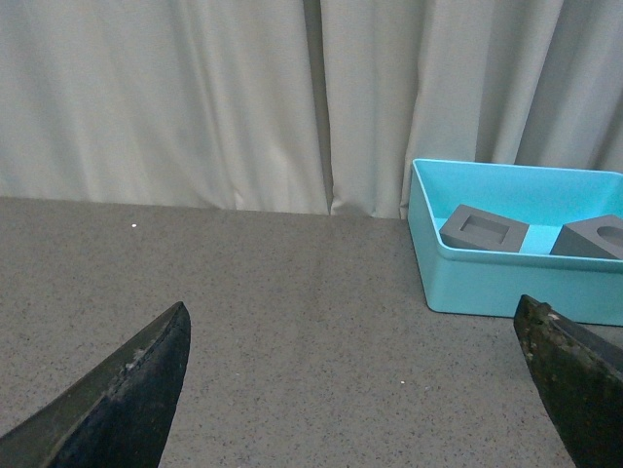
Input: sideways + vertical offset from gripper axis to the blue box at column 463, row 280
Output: The gripper should go 162 millimeters right and 189 millimeters down.
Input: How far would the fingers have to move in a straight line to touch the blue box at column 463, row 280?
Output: The blue box at column 463, row 280 is 370 millimeters away.
